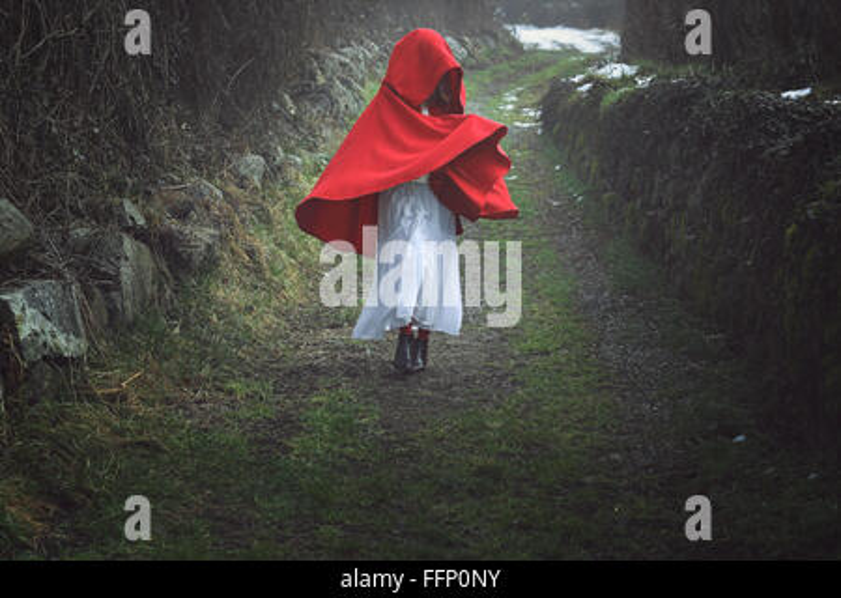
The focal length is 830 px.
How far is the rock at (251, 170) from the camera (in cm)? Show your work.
Opposite edges: (251, 153), (251, 186)
True size ≈ 32.9 cm
Size in pixels = 186 − 153 = 33 px
Distance from the camera = focal length × true size ÷ size in pixels = 830 × 32.9 ÷ 33 = 827.5 cm
